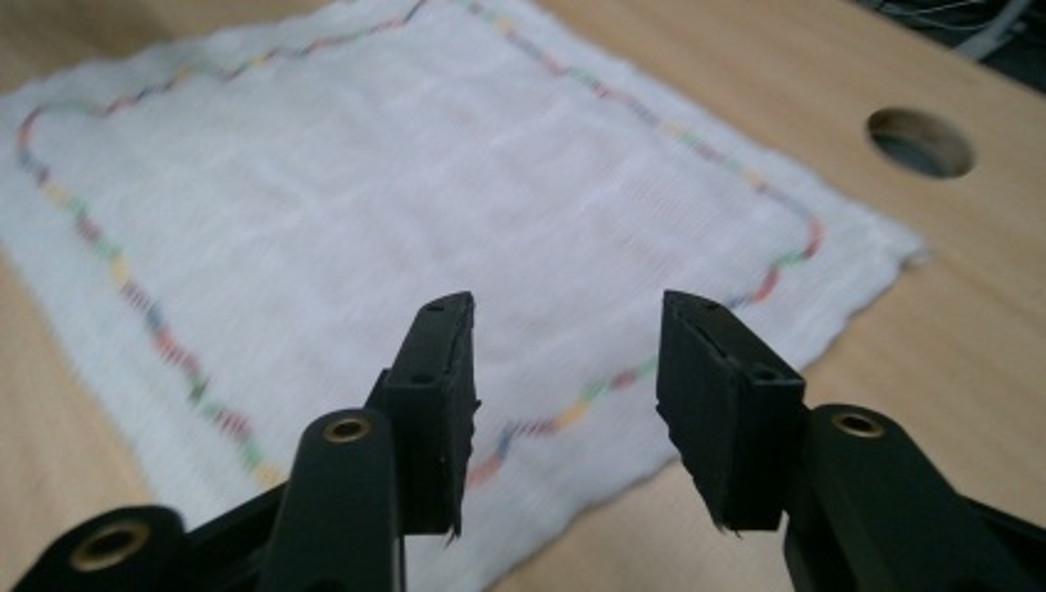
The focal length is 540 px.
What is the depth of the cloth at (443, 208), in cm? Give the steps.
True size ≈ 26.1 cm
Endpoints: (118, 425), (642, 76)
Size in pixels = sqrt((642 - 118)^2 + (425 - 76)^2) = 630 px
Depth = focal length * true size / size in pixels = 540 * 26.1 / 630 = 22.4 cm
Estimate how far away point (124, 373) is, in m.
0.17
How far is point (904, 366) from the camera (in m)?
0.19
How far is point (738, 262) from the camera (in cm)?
21.2
